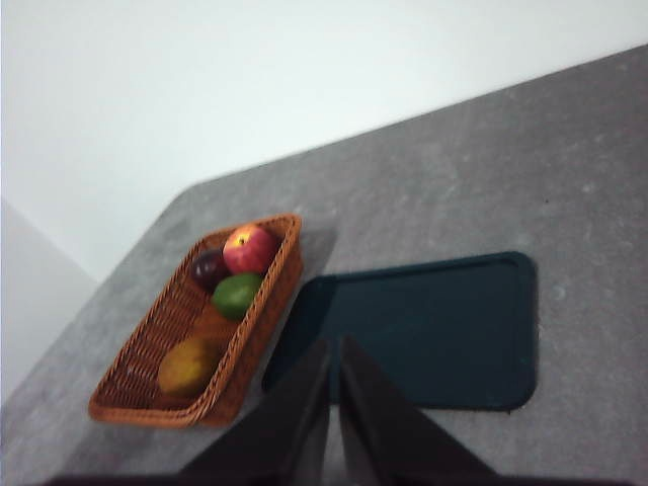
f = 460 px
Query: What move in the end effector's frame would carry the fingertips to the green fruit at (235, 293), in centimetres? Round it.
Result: Left by 11 centimeters; down by 18 centimeters; forward by 37 centimeters.
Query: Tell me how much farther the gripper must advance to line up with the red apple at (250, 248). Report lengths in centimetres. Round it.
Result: 42 centimeters.
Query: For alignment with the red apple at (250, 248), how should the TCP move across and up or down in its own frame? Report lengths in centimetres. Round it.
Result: Left by 10 centimeters; down by 14 centimeters.
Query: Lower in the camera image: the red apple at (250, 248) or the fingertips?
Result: The fingertips.
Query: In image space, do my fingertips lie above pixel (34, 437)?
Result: Yes.
